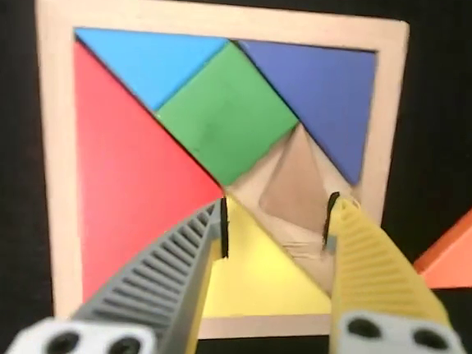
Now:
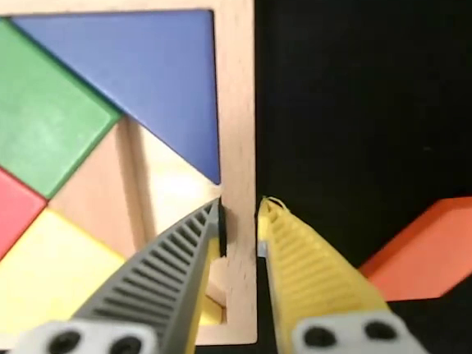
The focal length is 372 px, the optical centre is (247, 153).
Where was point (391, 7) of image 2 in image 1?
[466, 50]
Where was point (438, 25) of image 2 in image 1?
out of view
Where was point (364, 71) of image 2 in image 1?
[444, 93]
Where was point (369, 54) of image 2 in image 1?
[449, 81]
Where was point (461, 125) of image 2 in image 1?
out of view
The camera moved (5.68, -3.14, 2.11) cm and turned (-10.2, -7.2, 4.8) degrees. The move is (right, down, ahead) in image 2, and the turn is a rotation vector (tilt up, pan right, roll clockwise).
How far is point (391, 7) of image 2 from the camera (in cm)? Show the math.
Match in image 1: (466, 50)
Lens distortion: small
Without the rotation = (466, 50) rotated by (10.2, 7.2, -4.8) degrees = (541, -64)
Shift in x = 541 - 391 = 150 px
Pixels from centre = 541 - 247 = 294 px
Depth = (focal length · move right - pixels from centre · move ahead) / shift = (372 · 5.68 - 294 · 2.11) / 150 = (2112.96 - 620.34) / 150 = 1492.62 / 150 = 10.0 cm
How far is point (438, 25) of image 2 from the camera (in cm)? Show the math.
Match in image 1: out of view, so can't triangulate
Estimated depth ≈ 10.1 cm
